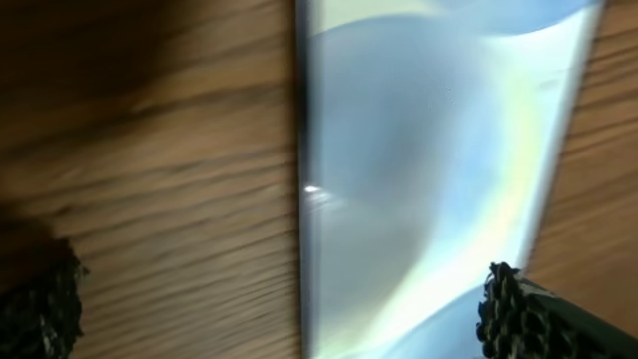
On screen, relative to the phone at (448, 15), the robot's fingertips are lower.
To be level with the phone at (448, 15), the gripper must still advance 2.8 cm.
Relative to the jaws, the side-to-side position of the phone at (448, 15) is 3.7 cm right.
